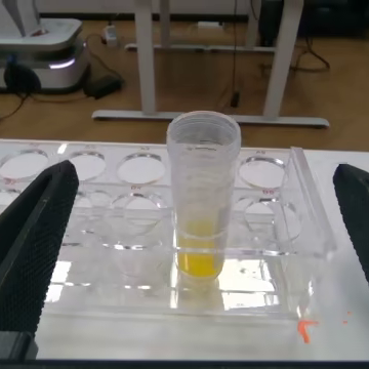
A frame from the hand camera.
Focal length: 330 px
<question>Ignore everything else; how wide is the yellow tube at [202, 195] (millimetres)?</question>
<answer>About 27 mm.</answer>
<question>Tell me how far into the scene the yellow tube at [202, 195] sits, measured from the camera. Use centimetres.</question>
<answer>About 14.4 cm from the camera.</answer>
